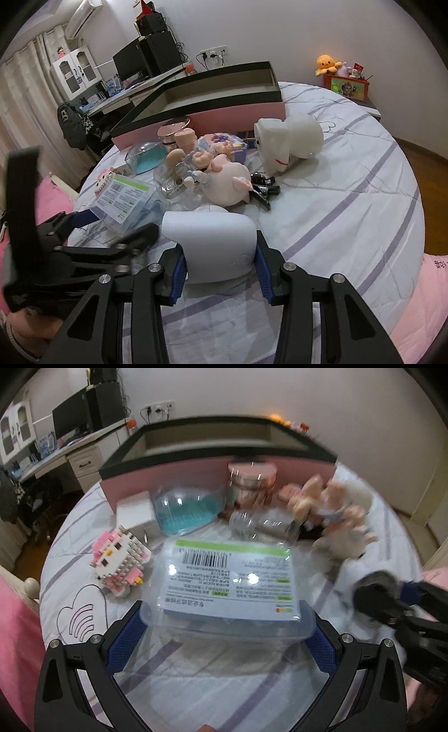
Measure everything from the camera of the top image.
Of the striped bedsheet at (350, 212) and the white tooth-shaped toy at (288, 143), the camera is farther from the white tooth-shaped toy.
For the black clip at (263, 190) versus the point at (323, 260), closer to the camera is the point at (323, 260).
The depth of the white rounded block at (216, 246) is 9.3 centimetres.
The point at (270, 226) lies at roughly 12.7 centimetres from the camera.
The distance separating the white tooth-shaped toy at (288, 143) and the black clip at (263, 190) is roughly 4.7 centimetres.
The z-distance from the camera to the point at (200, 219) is 9.7 centimetres.
